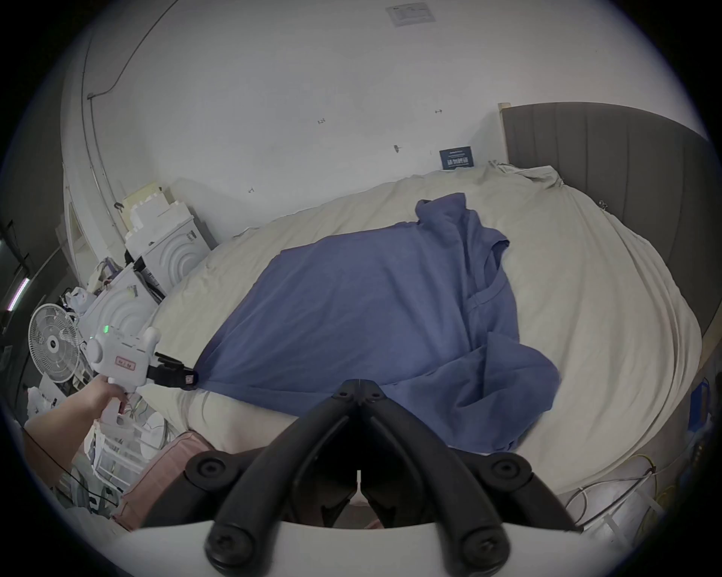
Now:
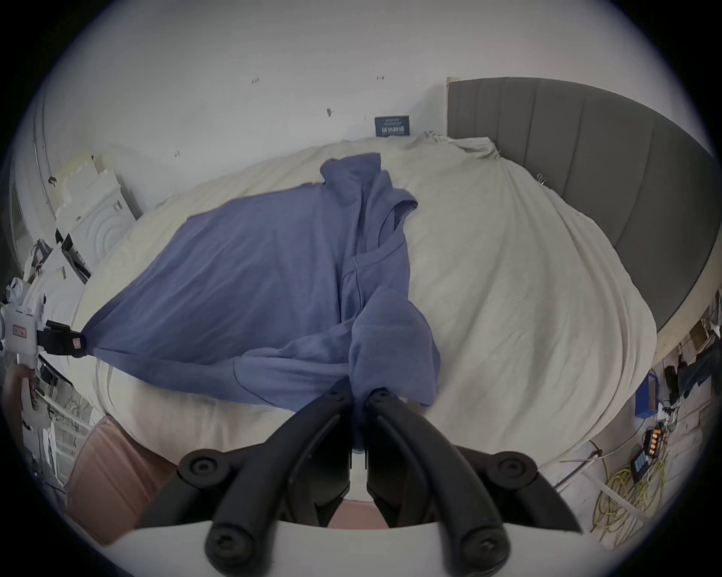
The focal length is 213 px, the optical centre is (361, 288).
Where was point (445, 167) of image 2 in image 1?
[521, 201]
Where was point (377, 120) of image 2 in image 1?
[442, 152]
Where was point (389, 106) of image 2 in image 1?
[451, 138]
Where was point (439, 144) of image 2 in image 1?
[507, 174]
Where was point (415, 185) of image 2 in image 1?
[502, 223]
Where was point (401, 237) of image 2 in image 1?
[503, 275]
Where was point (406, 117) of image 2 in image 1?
[468, 148]
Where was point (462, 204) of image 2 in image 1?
[545, 239]
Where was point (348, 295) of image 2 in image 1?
[476, 328]
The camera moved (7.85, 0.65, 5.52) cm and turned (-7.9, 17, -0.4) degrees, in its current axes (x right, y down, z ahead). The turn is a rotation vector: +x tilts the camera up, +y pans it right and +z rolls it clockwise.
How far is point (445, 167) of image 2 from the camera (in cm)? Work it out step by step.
In image 1: (521, 201)
Lens distortion: too large to triangulate
Estimated depth ≈ 44.0 cm
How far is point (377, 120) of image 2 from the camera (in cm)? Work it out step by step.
In image 1: (442, 152)
Lens distortion: too large to triangulate
Estimated depth ≈ 86.7 cm
